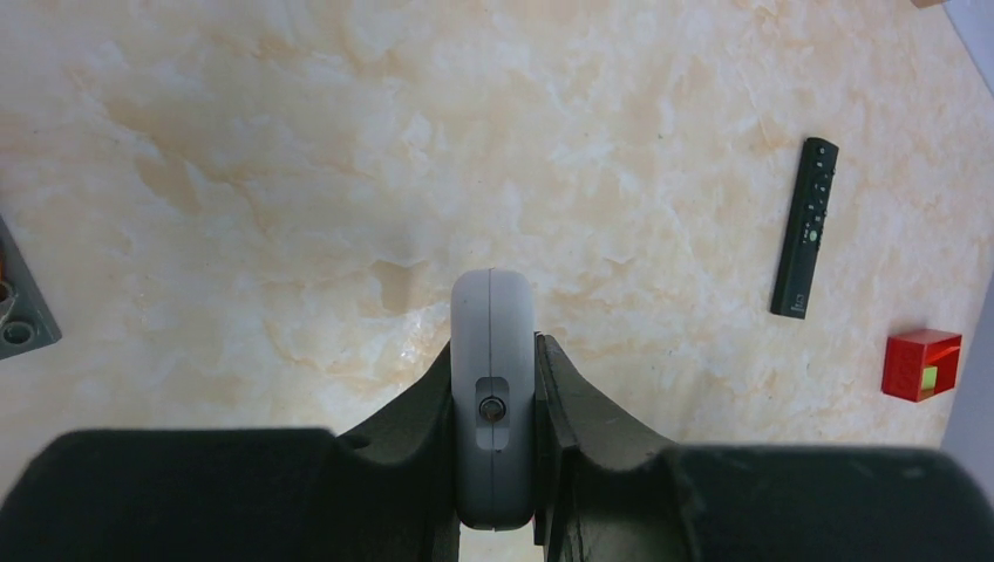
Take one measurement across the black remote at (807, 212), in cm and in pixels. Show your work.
Physical size ~ 15.0 cm
Opposite edges: (787, 315), (822, 139)
Size in the image = sqrt((822 - 787)**2 + (315 - 139)**2) = 179 px
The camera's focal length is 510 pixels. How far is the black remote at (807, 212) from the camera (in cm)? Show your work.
Distance = focal length * physical size / size in the image = 510 * 15.0 / 179 = 42.7 cm
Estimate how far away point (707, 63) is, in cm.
35.5
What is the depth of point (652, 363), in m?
0.366
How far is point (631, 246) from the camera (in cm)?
34.0
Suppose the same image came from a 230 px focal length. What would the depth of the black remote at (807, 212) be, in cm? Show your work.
Distance = focal length * physical size / size in the image = 230 * 15.0 / 179 = 19.3 cm
